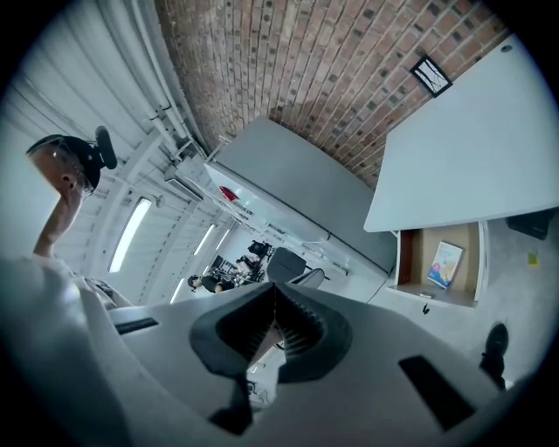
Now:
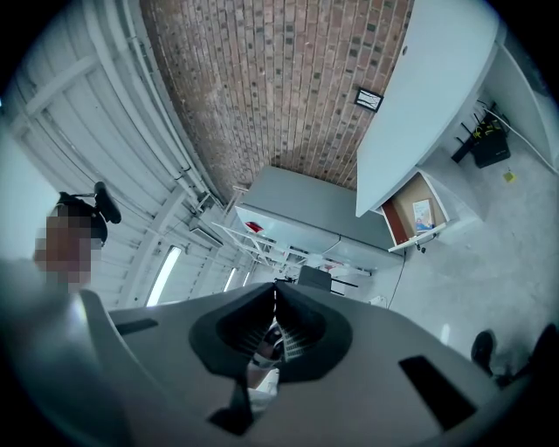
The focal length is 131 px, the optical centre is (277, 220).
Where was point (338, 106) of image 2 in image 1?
[385, 66]
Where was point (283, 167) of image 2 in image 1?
[284, 124]
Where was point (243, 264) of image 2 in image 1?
[224, 220]
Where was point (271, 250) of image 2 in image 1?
[250, 217]
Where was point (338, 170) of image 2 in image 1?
[353, 150]
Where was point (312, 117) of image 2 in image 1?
[343, 66]
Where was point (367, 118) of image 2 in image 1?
[418, 98]
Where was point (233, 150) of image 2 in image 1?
[224, 90]
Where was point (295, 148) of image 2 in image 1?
[306, 103]
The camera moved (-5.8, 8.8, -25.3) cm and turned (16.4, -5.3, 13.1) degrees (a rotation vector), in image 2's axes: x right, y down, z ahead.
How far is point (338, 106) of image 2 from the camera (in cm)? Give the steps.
Match in image 1: (385, 66)
Lens distortion: too large to triangulate
Depth by eye ≈ 64.1 cm
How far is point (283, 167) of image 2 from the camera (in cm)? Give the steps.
Match in image 1: (284, 124)
Lens distortion: too large to triangulate
Depth by eye ≈ 128.7 cm
